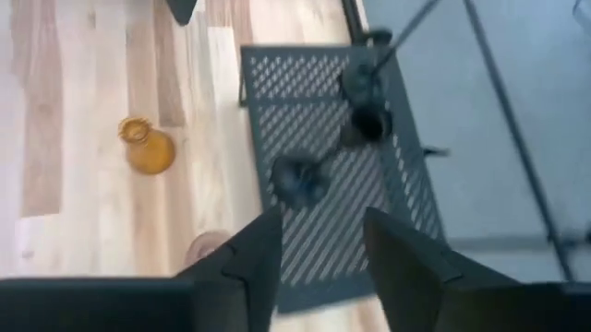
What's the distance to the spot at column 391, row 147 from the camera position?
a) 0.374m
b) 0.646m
a
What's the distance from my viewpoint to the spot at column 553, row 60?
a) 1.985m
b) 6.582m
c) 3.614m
a
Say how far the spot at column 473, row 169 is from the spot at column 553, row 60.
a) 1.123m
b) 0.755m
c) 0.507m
a
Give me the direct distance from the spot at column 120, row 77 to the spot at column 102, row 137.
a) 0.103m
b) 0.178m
a
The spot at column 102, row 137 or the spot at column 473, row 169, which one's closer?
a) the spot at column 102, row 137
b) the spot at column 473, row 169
a
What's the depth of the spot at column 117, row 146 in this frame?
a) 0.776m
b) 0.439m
b
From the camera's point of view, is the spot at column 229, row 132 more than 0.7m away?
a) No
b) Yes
a
